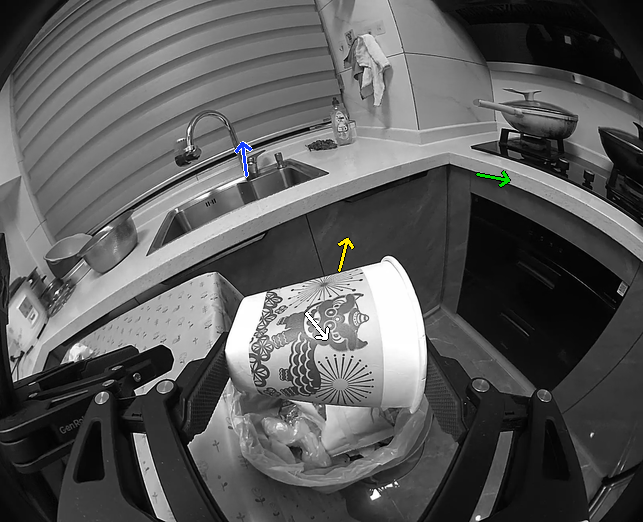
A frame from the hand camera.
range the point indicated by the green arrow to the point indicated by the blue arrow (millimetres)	1029
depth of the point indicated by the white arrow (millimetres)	95
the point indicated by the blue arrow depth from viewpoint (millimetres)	971
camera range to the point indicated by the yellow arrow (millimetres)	689
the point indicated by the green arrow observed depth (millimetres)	493
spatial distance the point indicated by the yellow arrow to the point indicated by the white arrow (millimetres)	608
